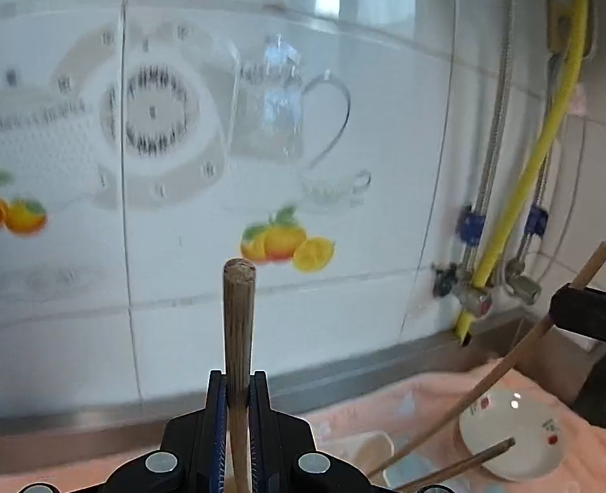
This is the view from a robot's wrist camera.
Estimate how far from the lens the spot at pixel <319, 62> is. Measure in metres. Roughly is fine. 0.32 m.
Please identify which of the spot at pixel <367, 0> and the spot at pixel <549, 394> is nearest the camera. The spot at pixel <367, 0>.
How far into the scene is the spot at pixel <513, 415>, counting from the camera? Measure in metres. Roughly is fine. 0.52 m.
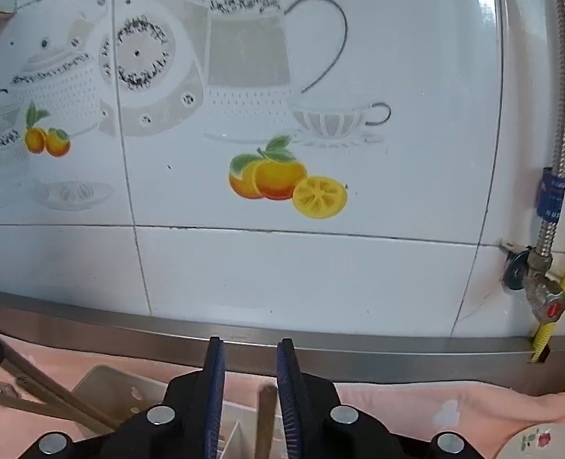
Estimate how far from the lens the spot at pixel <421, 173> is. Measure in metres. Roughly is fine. 0.28 m.
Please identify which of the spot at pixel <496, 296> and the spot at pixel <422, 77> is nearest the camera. The spot at pixel <422, 77>.
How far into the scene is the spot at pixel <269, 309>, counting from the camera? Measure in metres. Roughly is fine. 0.34 m.
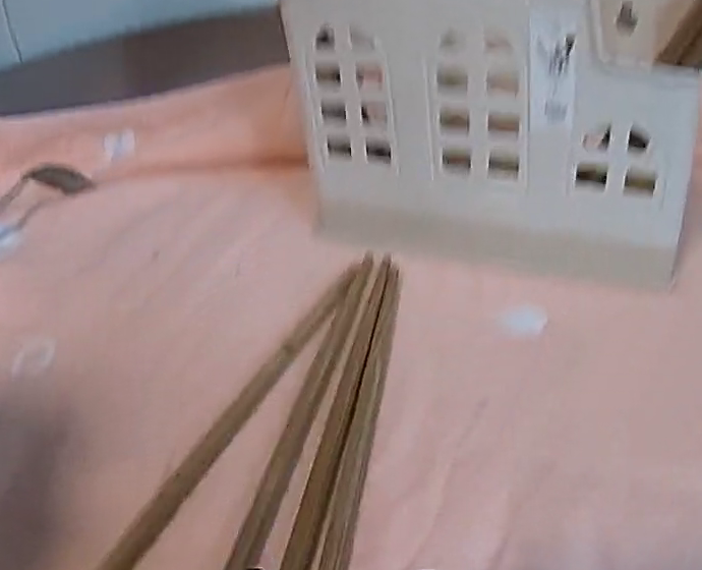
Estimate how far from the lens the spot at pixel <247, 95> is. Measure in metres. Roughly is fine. 0.43 m.
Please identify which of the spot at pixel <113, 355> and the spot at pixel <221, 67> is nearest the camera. The spot at pixel <113, 355>.
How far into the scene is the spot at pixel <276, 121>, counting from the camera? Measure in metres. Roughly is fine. 0.43 m.
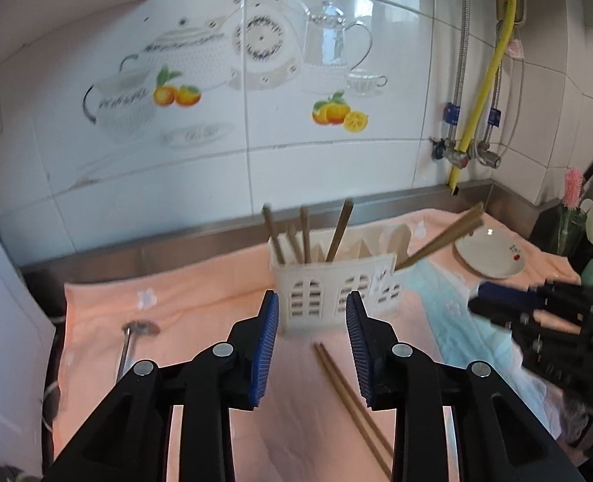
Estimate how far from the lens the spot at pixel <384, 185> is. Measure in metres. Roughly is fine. 0.49 m.
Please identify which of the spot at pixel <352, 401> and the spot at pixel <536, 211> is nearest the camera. The spot at pixel <352, 401>.
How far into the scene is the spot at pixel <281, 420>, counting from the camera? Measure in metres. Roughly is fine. 0.27 m.
